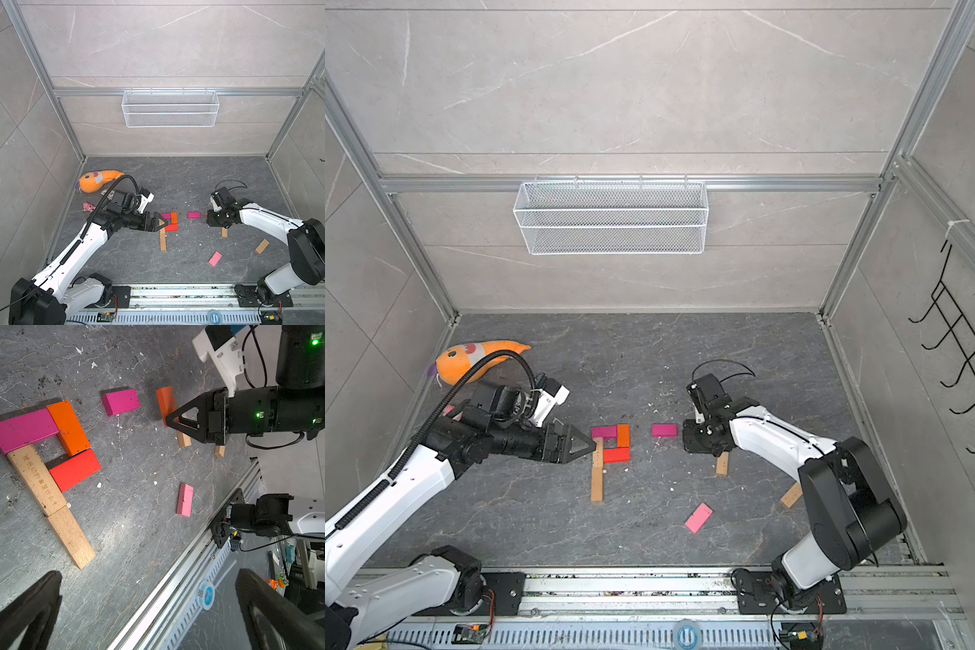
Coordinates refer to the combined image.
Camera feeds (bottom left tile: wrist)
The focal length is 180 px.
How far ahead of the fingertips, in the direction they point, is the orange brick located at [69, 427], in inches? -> 6.5 inches.
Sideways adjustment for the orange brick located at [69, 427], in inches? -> Left by 3.8 inches.
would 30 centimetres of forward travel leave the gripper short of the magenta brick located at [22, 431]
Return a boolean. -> False
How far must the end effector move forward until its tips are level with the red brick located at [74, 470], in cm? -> 14.2 centimetres.
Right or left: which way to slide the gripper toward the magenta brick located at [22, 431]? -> Left.
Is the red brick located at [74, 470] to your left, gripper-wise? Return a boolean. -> True
